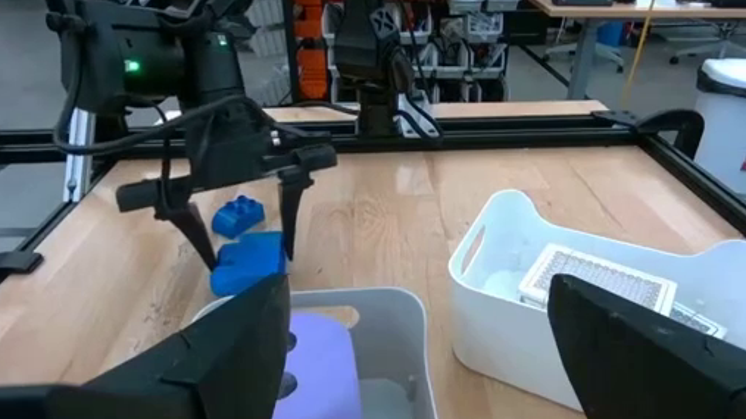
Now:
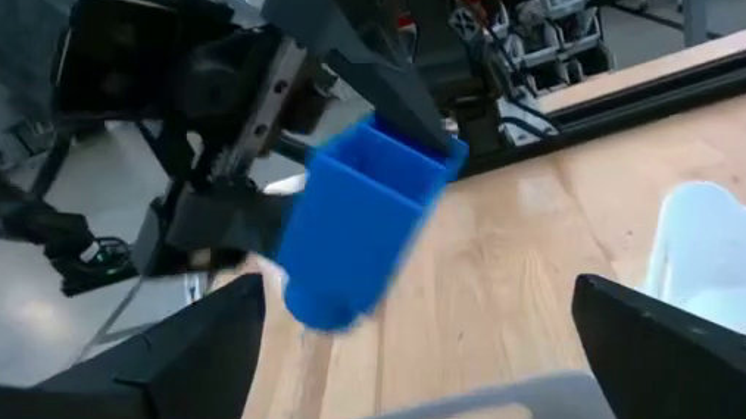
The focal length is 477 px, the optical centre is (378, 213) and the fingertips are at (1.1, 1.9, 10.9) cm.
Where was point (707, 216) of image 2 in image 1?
[512, 216]
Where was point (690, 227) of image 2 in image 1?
[501, 221]
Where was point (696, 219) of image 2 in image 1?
[506, 217]
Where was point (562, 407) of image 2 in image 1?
[381, 312]
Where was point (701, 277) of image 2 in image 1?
[498, 257]
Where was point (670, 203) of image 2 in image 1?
[491, 201]
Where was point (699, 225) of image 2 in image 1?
[507, 222]
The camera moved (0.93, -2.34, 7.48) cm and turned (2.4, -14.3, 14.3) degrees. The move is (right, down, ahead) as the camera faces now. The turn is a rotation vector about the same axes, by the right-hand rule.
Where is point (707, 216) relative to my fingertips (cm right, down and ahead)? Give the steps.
Same point in image 1: (512, 216)
Lens distortion: small
Without the rotation = (512, 216) rotated by (-2.4, 14.3, -14.3) degrees = (651, 184)
Disparity in x = 651 − 707 = -56 px
Pixels from centre = 651 − 378 = 273 px
Depth = (focal length × move right − pixels from centre × move ahead) / disparity = (477 × 0.93 − 273 × 7.48) / (-56) = (443.61 − 2042.04) / (-56) = -1598.43 / (-56) = 28.5 cm
Right of the camera ≈ 19.8 cm
Down from the camera ≈ 0.2 cm
Offset = (right, down, depth) − fingertips = (19.8, 0.2, 28.5) − (1.1, 1.9, 10.9) = (18.7, -1.7, 17.6) cm
Would closing now pinch that exact spot? no
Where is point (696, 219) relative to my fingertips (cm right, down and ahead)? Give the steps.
Same point in image 1: (506, 217)
Lens distortion: too large to triangulate
Depth by eye ≈ 28.2 cm
Right of the camera ≈ 19.0 cm
Down from the camera ≈ 0.4 cm
Offset = (right, down, depth) − fingertips = (19.0, 0.4, 28.2) − (1.1, 1.9, 10.9) = (17.9, -1.5, 17.3) cm
Would closing now pinch that exact spot? no
